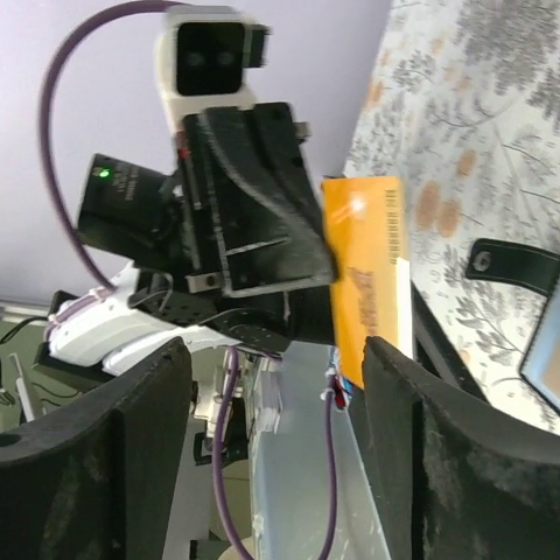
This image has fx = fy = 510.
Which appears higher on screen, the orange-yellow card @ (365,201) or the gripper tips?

the orange-yellow card @ (365,201)

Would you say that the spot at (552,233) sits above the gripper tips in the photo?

yes

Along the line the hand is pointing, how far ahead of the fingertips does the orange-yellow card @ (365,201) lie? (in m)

0.054

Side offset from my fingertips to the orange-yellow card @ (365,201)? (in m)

right by 0.031

